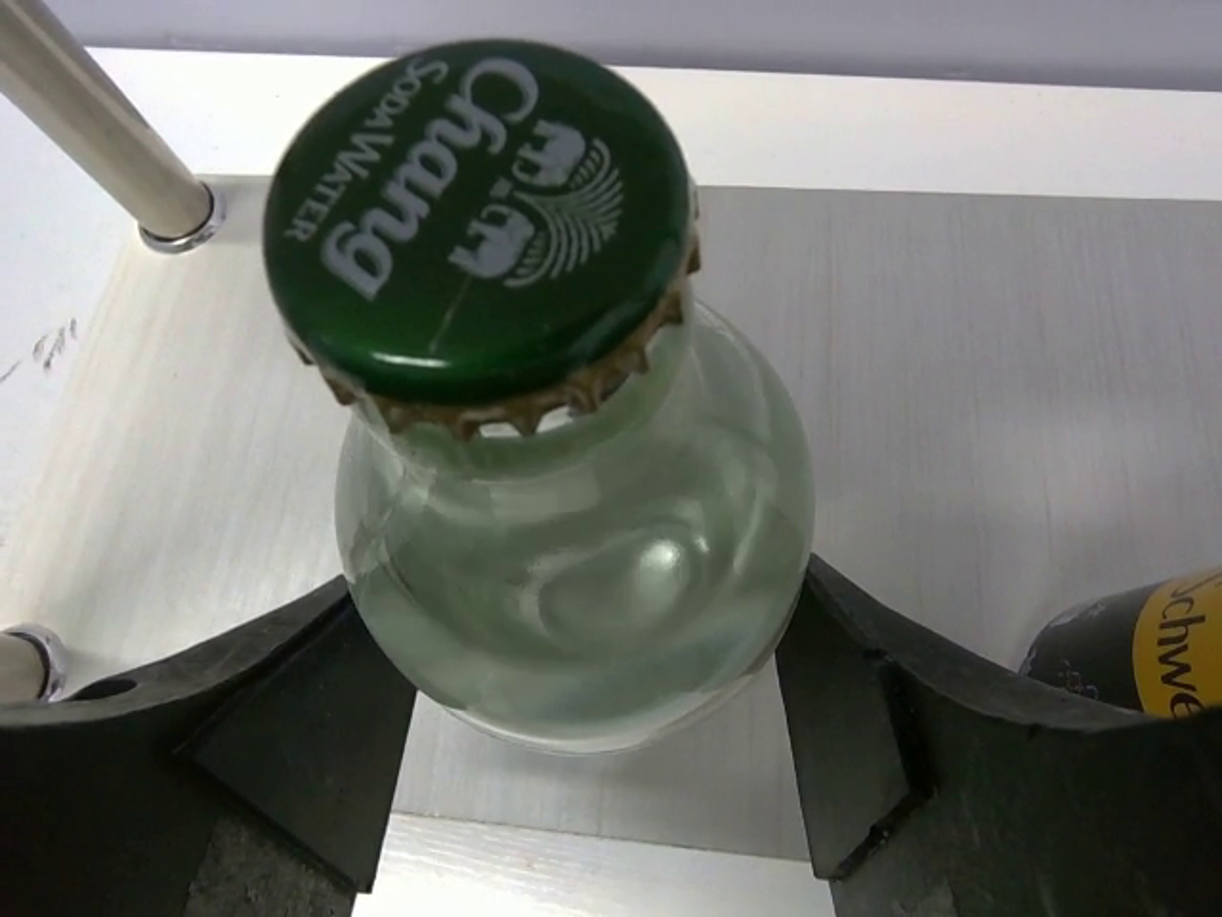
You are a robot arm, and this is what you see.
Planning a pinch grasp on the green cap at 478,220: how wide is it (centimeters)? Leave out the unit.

3.5

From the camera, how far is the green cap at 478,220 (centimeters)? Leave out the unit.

6.0

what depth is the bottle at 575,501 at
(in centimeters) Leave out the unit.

7.9

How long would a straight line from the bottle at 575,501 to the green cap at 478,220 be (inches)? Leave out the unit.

1.2

